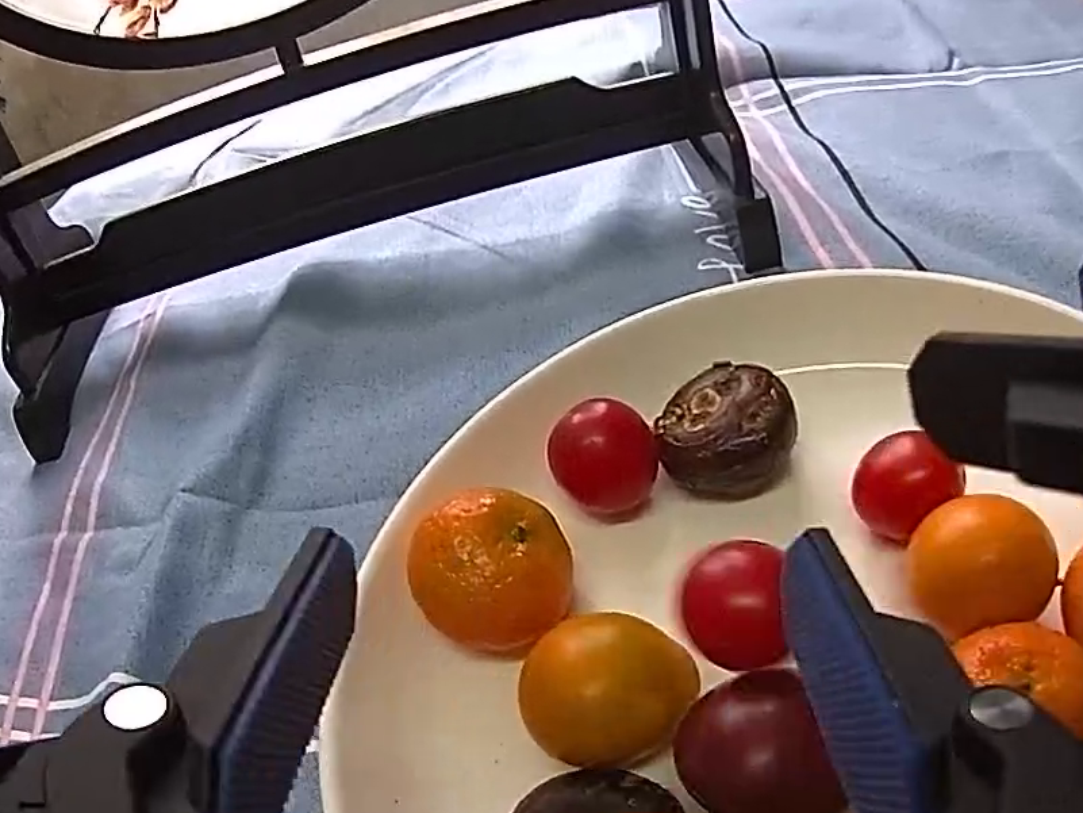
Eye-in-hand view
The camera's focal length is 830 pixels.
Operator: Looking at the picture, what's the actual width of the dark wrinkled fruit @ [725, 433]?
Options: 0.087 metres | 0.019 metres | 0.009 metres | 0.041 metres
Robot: 0.041 metres
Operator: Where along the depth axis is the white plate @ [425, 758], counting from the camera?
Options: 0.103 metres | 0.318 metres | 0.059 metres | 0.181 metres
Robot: 0.181 metres
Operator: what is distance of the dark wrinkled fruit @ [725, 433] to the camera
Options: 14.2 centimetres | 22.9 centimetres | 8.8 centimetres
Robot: 22.9 centimetres
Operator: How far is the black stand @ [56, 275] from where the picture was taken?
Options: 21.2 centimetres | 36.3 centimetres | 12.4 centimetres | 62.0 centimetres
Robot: 36.3 centimetres
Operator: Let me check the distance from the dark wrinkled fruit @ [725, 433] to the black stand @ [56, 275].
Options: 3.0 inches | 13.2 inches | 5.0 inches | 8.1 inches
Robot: 13.2 inches
